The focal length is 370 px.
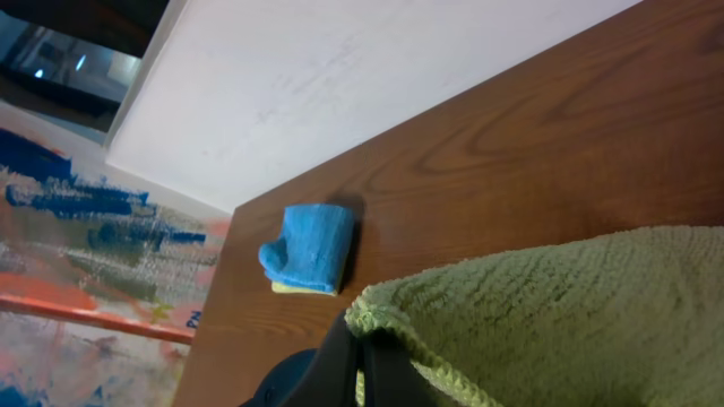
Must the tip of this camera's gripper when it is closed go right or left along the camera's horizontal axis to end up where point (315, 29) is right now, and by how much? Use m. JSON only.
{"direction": "left", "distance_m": 0.065}

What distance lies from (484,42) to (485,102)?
7.8cm

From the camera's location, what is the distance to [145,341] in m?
1.102

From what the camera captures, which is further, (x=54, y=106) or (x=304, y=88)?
(x=54, y=106)

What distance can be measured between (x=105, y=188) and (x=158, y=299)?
0.376m

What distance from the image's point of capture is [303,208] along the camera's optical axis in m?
0.615

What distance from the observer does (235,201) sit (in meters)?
1.193

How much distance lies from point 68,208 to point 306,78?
2.843 ft

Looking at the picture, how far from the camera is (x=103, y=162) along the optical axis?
1105 millimetres

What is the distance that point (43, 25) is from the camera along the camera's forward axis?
29.07 inches

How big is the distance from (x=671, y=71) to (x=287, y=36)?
0.482 metres

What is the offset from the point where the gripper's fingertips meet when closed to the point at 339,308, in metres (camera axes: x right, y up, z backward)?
(-0.028, -0.127, -0.463)

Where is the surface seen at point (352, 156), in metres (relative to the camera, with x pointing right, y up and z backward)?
(-0.012, 0.088, -0.716)

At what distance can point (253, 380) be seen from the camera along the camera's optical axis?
657 millimetres

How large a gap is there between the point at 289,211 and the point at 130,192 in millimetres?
776

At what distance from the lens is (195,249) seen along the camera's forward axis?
1238 millimetres

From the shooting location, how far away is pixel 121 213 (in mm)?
1120

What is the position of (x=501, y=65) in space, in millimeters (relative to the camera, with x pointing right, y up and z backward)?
(199, 190, -507)

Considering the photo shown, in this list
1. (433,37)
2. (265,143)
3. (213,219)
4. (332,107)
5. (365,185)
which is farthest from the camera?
(213,219)

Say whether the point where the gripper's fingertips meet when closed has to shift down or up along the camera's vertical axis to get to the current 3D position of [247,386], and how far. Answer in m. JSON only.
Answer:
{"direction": "down", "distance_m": 0.302}

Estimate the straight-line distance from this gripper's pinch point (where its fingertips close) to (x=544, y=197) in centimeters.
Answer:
34.8

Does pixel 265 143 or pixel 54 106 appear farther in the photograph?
pixel 54 106

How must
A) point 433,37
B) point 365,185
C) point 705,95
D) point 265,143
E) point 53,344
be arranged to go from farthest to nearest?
1. point 53,344
2. point 265,143
3. point 365,185
4. point 433,37
5. point 705,95

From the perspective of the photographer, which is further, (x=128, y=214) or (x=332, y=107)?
(x=128, y=214)

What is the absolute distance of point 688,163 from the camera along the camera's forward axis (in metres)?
0.298

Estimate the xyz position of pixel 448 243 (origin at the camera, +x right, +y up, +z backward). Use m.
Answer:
(0.111, -0.052, -0.452)

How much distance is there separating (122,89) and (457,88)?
788 millimetres
